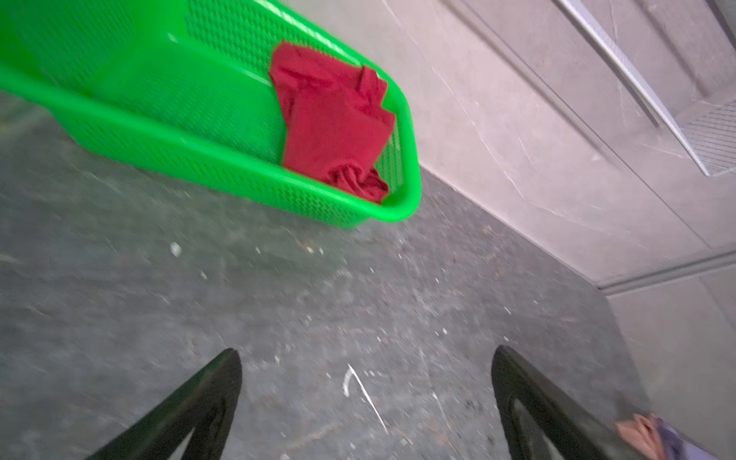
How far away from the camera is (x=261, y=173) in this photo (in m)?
0.206

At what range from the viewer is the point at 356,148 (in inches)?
11.99

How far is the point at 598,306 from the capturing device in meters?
0.666

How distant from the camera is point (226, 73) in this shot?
13.86 inches

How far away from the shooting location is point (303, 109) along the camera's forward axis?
1.078ft

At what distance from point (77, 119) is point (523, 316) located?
62.5 centimetres

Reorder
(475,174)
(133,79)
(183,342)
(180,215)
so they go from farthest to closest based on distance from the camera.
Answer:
1. (475,174)
2. (133,79)
3. (180,215)
4. (183,342)

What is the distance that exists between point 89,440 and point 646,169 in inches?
31.73

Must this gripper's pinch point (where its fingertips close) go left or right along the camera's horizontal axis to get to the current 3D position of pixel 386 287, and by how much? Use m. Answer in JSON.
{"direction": "right", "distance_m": 0.026}

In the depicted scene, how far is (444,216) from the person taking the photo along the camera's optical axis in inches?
19.05

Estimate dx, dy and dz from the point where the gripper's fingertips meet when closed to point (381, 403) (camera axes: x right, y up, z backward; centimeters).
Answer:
(1.4, -12.8, -17.3)

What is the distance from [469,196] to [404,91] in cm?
28.3

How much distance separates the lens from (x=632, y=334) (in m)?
0.692

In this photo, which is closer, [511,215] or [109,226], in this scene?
[109,226]

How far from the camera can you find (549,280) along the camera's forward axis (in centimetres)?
58.8

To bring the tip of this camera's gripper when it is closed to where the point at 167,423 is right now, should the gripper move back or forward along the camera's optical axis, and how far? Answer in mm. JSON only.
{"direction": "back", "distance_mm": 30}

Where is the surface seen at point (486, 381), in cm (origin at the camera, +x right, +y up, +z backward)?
(16.4, -21.0, -35.6)

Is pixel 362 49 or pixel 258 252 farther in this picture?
pixel 362 49

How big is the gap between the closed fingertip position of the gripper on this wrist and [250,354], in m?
0.181

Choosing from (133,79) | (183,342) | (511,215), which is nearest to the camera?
(183,342)

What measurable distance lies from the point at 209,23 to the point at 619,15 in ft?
1.750

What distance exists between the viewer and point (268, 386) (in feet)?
0.738

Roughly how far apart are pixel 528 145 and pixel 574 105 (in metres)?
0.087

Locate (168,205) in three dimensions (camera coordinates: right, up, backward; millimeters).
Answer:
(-193, 12, -248)

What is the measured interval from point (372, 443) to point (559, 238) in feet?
2.147

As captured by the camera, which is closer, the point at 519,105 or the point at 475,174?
the point at 519,105

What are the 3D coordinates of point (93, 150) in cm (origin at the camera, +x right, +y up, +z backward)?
(-24.5, 5.8, -22.9)
